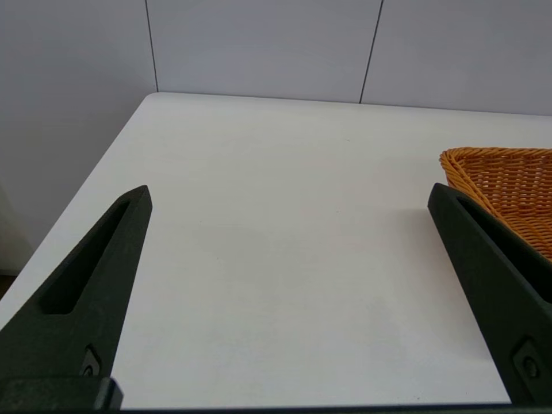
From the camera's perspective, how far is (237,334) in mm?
322

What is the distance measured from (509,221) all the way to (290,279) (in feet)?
0.960

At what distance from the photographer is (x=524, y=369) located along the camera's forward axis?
80mm

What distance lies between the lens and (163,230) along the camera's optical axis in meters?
0.416

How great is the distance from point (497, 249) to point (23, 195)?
1.066 metres

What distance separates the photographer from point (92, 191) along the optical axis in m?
0.460

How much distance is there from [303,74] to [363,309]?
1.646 ft

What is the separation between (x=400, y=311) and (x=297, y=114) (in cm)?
43.1

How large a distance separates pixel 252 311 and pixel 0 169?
83.9cm

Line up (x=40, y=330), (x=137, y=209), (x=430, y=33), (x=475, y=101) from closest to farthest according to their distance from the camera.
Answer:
1. (x=40, y=330)
2. (x=137, y=209)
3. (x=430, y=33)
4. (x=475, y=101)

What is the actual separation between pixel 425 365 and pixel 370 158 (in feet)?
1.105

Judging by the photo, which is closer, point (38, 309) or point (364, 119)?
point (38, 309)

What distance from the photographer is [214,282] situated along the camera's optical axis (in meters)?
0.365

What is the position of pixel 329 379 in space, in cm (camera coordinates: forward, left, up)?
(29.8, -4.3, -14.0)

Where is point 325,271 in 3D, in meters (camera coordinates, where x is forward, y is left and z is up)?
(0.390, -0.051, -0.067)

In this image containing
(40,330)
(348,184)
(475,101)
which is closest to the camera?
(40,330)

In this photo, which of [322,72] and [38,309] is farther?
[322,72]

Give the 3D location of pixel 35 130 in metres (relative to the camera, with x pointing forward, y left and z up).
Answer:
(0.789, 0.520, 0.165)

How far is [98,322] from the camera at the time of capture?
0.078 metres

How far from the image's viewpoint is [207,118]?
0.642 metres

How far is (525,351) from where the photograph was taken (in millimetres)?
79

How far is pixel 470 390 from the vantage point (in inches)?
11.86

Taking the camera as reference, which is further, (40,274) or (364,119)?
(364,119)
